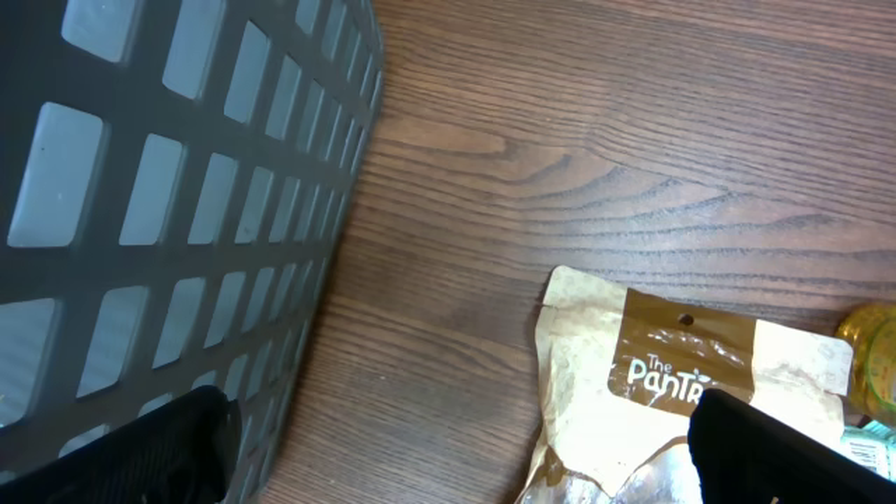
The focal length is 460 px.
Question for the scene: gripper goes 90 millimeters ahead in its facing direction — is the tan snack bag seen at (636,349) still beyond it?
Yep.

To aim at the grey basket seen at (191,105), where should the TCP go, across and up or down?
Left: 64 millimeters; up: 56 millimeters.

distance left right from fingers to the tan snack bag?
Right: 99 millimeters.

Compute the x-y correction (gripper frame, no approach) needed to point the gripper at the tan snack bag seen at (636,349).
Right: 99 millimeters; down: 79 millimeters.

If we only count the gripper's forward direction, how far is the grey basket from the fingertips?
47 millimeters.

